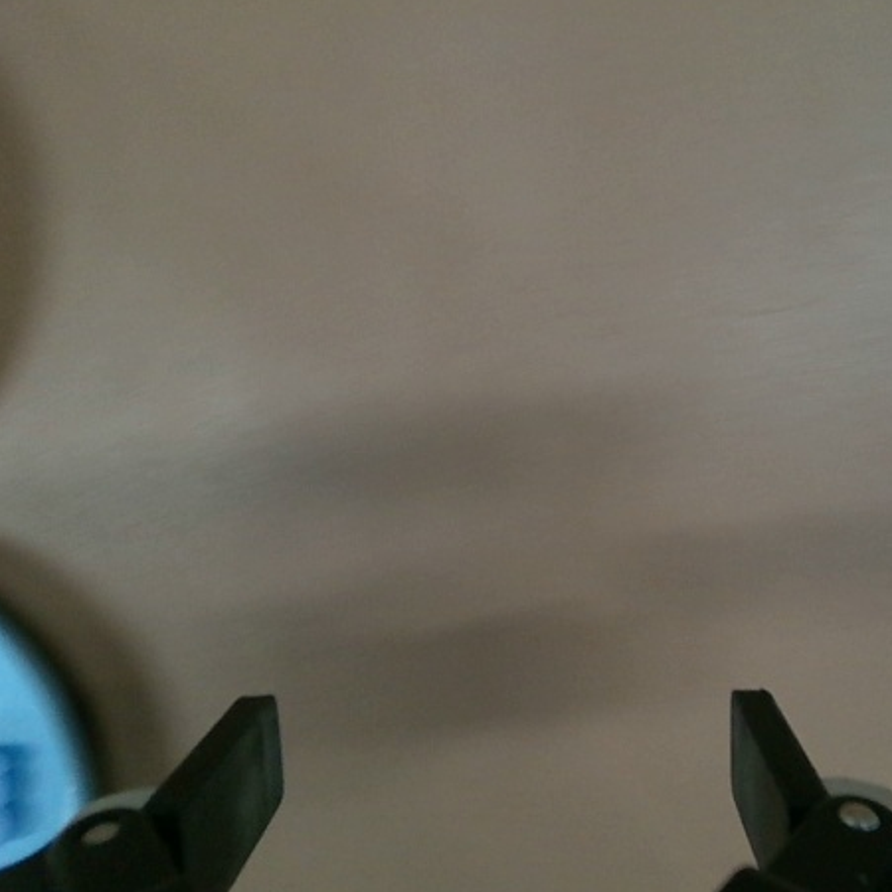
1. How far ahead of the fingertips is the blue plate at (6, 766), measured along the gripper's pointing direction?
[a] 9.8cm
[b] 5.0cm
a
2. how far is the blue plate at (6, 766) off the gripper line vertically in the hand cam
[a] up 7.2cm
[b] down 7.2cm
b
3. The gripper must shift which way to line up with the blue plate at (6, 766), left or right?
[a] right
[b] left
b
